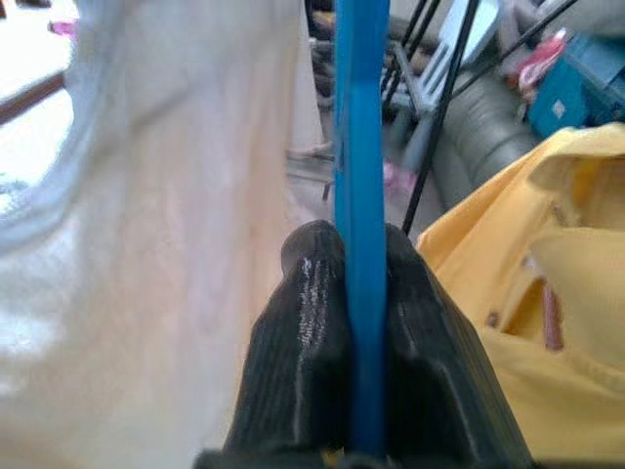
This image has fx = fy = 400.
greater camera distance (the spot at pixel (501, 315), the spot at pixel (333, 256)): the spot at pixel (501, 315)
depth order the spot at pixel (491, 309) vs the spot at pixel (589, 52) - farther: the spot at pixel (589, 52)
depth at the spot at pixel (303, 335): 0.058 m
sensor-to-spot at pixel (360, 85) distance: 0.070 m
